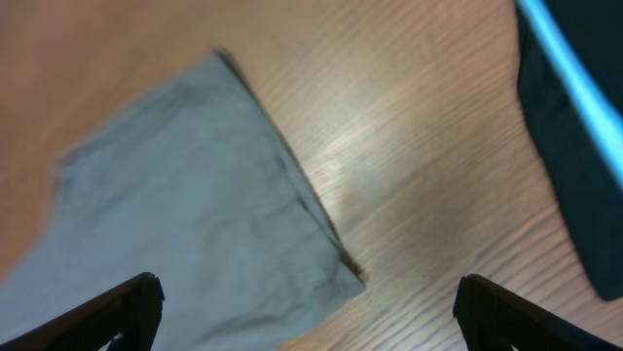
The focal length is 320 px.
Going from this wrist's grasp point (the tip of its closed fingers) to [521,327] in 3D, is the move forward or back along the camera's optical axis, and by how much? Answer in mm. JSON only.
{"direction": "back", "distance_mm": 27}

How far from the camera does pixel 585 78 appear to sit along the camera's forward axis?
0.845ft

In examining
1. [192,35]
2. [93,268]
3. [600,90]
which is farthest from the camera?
[93,268]

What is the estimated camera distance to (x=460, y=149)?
0.942 ft

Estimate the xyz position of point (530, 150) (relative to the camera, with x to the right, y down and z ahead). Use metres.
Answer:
(0.194, -0.021, 0.275)

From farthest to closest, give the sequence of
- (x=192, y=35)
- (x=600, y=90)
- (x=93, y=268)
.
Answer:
(x=93, y=268) → (x=192, y=35) → (x=600, y=90)

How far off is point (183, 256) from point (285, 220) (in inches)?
5.00

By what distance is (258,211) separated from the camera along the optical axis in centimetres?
33.0

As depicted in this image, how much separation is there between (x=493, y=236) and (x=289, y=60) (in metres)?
0.26

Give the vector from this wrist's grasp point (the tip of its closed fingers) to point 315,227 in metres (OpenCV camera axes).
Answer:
(0.007, 0.019, 0.223)

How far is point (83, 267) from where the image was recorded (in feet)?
1.25

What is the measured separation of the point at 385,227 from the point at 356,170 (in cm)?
6.2

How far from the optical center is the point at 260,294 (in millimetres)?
332

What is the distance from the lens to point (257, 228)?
331mm

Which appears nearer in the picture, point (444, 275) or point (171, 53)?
point (444, 275)

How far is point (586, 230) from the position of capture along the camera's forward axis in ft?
0.86

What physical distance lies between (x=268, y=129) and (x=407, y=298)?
0.707 ft

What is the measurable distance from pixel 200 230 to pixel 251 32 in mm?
218

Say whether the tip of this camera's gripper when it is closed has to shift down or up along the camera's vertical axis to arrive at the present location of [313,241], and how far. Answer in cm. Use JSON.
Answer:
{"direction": "down", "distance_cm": 3.3}

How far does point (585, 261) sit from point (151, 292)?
0.33m

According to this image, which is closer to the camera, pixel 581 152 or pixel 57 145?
pixel 581 152

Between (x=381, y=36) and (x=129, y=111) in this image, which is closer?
(x=381, y=36)

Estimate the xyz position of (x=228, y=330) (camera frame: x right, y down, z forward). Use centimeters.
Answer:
(-8.7, 16.9, 34.1)

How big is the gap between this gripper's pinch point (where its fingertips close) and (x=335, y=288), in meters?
0.23

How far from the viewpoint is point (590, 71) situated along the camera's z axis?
25.7 cm

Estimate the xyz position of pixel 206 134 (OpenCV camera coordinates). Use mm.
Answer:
(-110, -43, 341)

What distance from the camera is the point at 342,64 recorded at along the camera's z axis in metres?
0.31
